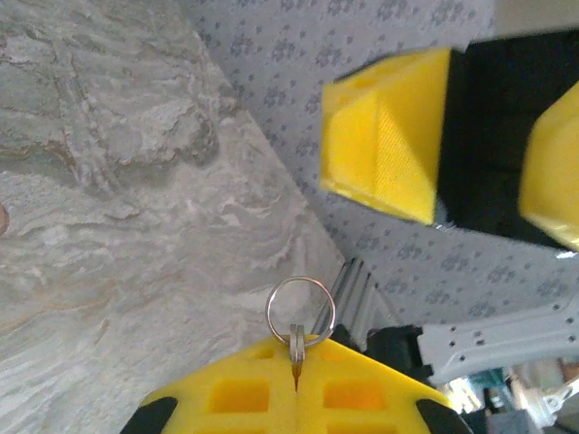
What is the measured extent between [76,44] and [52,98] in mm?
99

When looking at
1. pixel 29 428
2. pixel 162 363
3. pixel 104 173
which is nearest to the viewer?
pixel 29 428

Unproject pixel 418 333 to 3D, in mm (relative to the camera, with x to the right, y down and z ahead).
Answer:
(155, 140, 456)

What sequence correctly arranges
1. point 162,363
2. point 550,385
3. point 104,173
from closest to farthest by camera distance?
point 162,363 → point 104,173 → point 550,385

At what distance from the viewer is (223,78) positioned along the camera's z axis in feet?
2.244

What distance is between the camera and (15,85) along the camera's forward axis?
14.07 inches

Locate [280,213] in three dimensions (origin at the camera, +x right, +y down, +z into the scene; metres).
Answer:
(-0.015, -0.007, 0.635)

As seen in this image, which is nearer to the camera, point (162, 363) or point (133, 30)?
point (162, 363)

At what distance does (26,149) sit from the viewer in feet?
1.113

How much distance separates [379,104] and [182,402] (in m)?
0.081

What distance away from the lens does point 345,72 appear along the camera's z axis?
684 millimetres

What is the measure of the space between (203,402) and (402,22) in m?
0.691

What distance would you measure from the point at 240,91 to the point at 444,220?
27.25 inches

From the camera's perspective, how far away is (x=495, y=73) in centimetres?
12.6

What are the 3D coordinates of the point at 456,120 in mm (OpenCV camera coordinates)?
(56, -33, 128)

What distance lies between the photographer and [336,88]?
10.9 cm

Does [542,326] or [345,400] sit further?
[542,326]

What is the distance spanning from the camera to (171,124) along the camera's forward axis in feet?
1.686

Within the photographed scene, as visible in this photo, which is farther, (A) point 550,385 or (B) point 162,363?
(A) point 550,385

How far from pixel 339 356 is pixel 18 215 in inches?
12.98

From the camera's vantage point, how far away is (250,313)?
1.556 feet

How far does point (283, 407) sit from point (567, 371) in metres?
1.564

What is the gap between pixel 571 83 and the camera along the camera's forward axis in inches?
4.45
